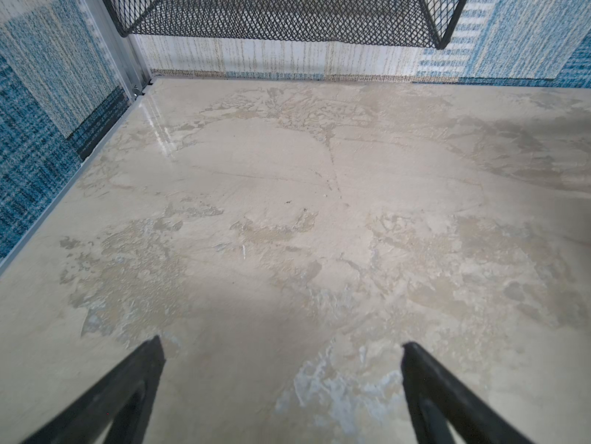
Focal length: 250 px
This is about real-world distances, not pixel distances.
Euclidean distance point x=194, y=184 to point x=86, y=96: 9 inches
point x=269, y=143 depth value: 11 inches
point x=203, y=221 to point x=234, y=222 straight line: 1 inch
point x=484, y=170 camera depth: 10 inches
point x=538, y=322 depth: 7 inches
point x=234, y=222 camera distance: 8 inches
